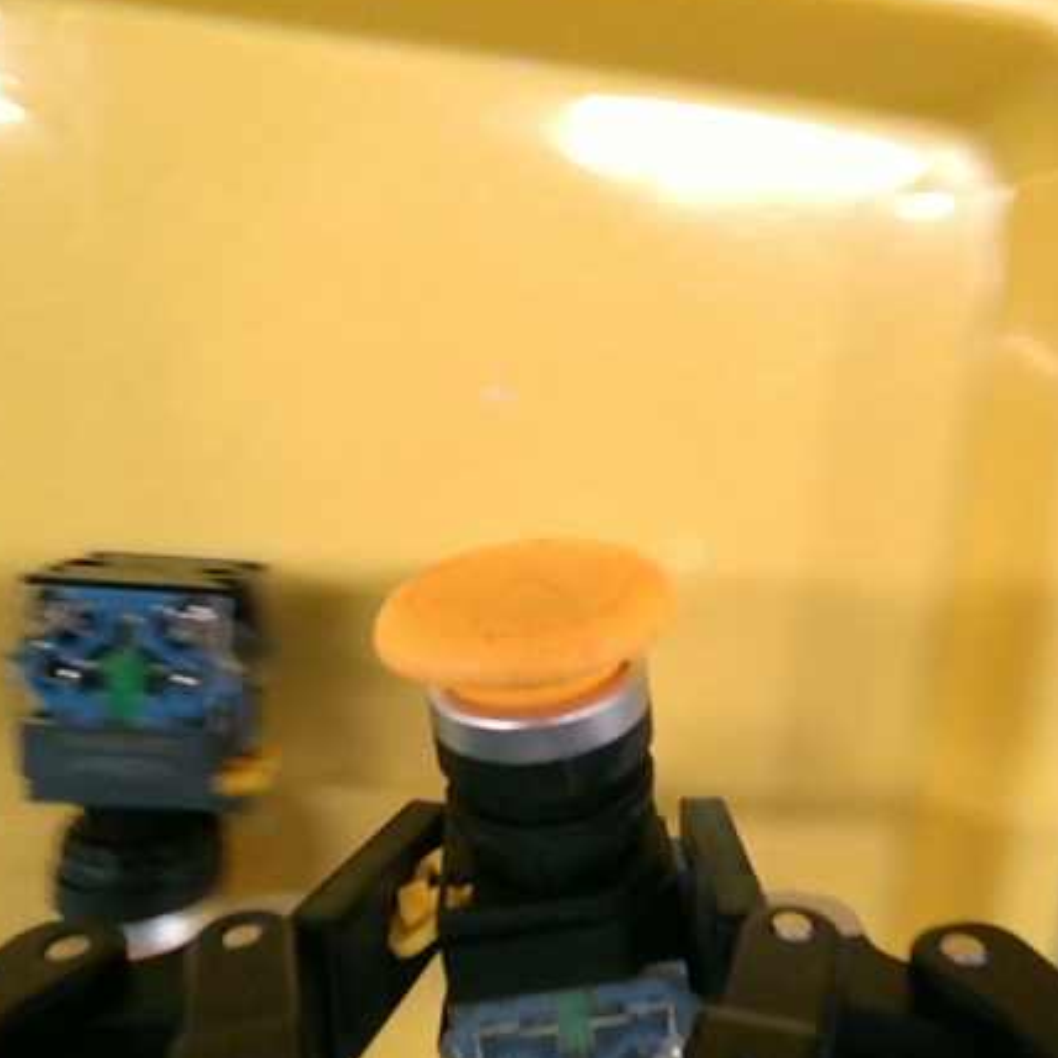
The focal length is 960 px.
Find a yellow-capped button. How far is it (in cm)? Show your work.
Location: (530, 643)
Edge pixels: (374, 627), (671, 627)
Size in pixels = 671 - 374 = 297 px
True size: about 4.0 cm
Distance from the camera = focal length * true size / size in pixels = 960 * 4.0 / 297 = 12.9 cm
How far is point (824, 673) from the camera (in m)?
0.205
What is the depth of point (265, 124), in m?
0.176
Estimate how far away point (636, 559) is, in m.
0.145
